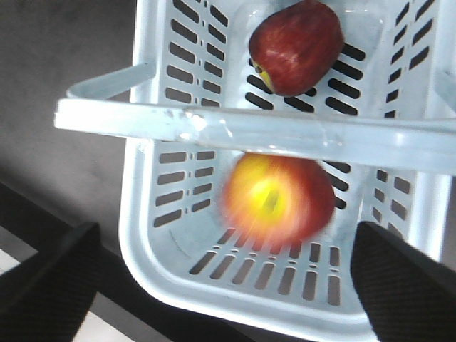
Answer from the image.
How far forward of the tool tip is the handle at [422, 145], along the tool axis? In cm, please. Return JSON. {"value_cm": 0.5}
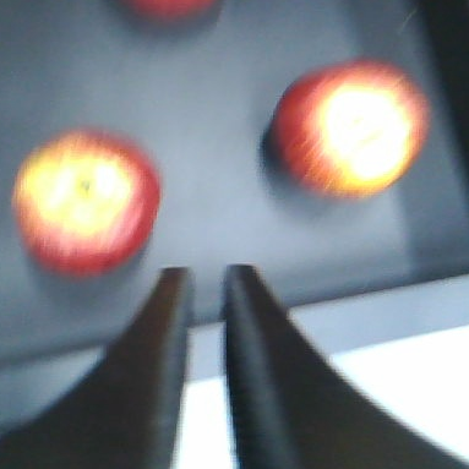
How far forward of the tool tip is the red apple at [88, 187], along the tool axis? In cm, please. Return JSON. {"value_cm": 15.1}
